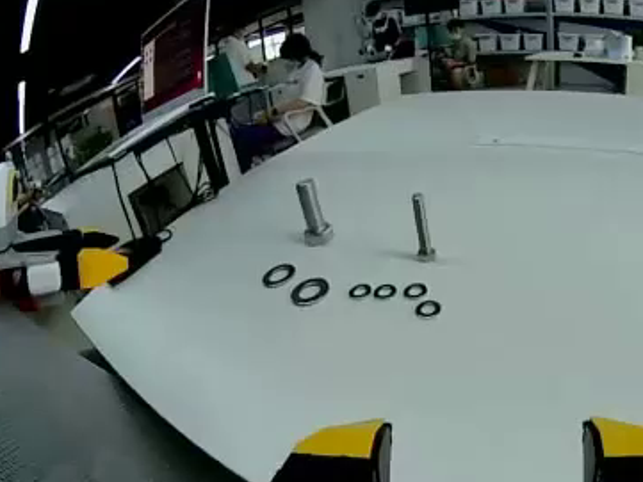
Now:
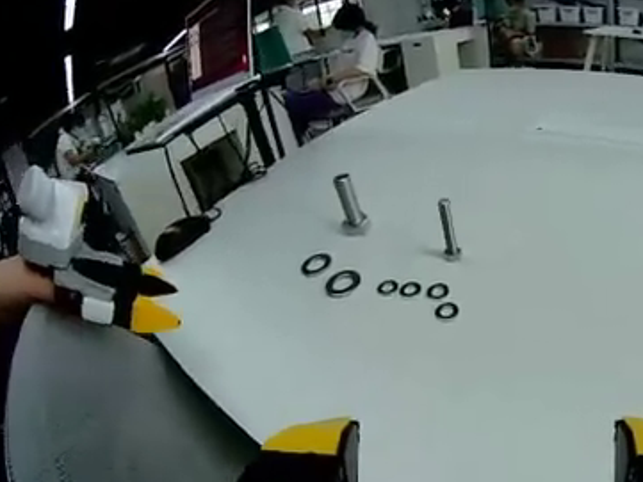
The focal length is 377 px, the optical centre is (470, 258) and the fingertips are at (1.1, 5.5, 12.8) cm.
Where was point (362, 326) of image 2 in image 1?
[334, 333]
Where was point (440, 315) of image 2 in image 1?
[421, 314]
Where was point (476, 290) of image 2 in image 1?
[455, 288]
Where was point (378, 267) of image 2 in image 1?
[347, 273]
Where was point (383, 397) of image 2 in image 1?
[368, 400]
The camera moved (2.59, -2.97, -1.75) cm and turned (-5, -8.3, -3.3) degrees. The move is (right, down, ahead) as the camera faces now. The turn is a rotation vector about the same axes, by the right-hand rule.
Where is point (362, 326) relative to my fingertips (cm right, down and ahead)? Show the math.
Same point in image 1: (334, 333)
Lens distortion: small
Without the rotation = (334, 333) rotated by (5, 8.3, 3.3) degrees = (391, 291)
Parallax in y = 291 - 326 = -35 px
Pixels from centre = 291 - 258 = 33 px
Depth = (focal length * move down - pixels from centre * move ahead) / parallax = (377 * (-2.97) - 33 * (-1.75)) / (-35) = (-1119.69 - (-57.75)) / (-35) = -1061.94 / (-35) = 30.3 cm
Right of the camera ~ -9.1 cm
Down from the camera ~ 5.7 cm
Offset = (right, down, depth) - fingertips = (-9.1, 5.7, 30.3) - (1.1, 5.5, 12.8) = (-10.2, 0.2, 17.5) cm
Between the fingers? no
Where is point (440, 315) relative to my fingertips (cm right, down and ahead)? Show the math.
Same point in image 1: (421, 314)
Lens distortion: small
Without the rotation = (421, 314) rotated by (5, 8.3, 3.3) degrees = (474, 279)
Parallax in y = 279 - 315 = -36 px
Pixels from centre = 279 - 258 = 21 px
Depth = (focal length * move down - pixels from centre * move ahead) / parallax = (377 * (-2.97) - 21 * (-1.75)) / (-36) = (-1119.69 - (-36.75)) / (-36) = -1082.94 / (-36) = 30.1 cm
Right of the camera = (x - centre x) * depth / focal length = (440 - 470) * 30.1 / 377 = -2.4 cm
Down from the camera = (y - centre y) * depth / focal length = (315 - 258) * 30.1 / 377 = 4.6 cm
Offset = (right, down, depth) - fingertips = (-2.4, 4.6, 30.1) - (1.1, 5.5, 12.8) = (-3.5, -0.9, 17.3) cm
Between the fingers? no
